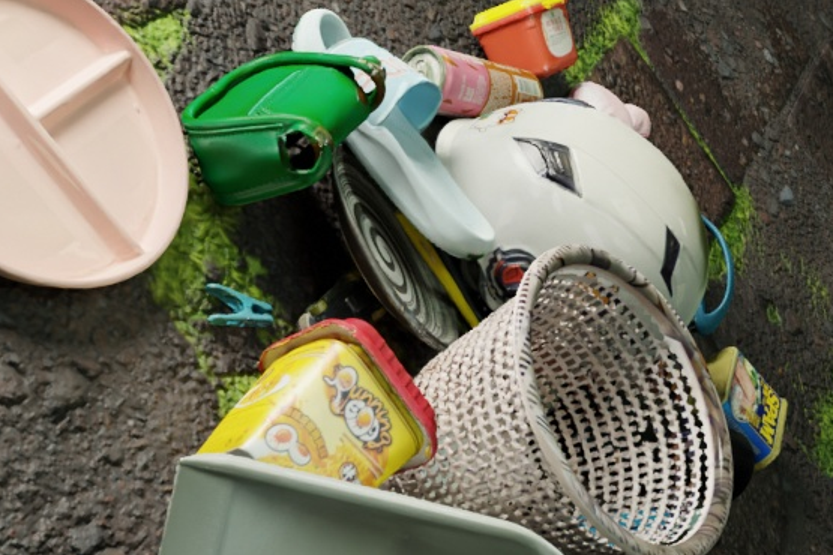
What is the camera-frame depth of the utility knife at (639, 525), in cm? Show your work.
Edge pixels: (576, 533), (705, 523)
Actual size across the line of sight ~ 11.2 cm
Size in pixels = sqrt((705 - 576)**2 + (533 - 523)**2) = 129 px
Focal length ~ 1380 px
Depth = focal length * actual size / size in pixels = 1380 * 11.2 / 129 = 119.8 cm
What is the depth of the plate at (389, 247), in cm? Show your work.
Edge pixels: (334, 160), (449, 345)
Actual size across the line of sight ~ 16.6 cm
Size in pixels = sqrt((449 - 334)**2 + (345 - 160)**2) = 218 px
Depth = focal length * actual size / size in pixels = 1380 * 16.6 / 218 = 105.1 cm
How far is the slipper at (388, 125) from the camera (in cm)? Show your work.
Edge pixels: (330, 10), (464, 257)
Actual size across the line of sight ~ 21.9 cm
Size in pixels = sqrt((464 - 330)**2 + (257 - 10)**2) = 281 px
Depth = focal length * actual size / size in pixels = 1380 * 21.9 / 281 = 107.6 cm
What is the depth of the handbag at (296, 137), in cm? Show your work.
Edge pixels: (190, 149), (385, 71)
Actual size across the line of sight ~ 14.8 cm
Size in pixels = sqrt((385 - 190)**2 + (149 - 71)**2) = 210 px
Depth = focal length * actual size / size in pixels = 1380 * 14.8 / 210 = 97.3 cm
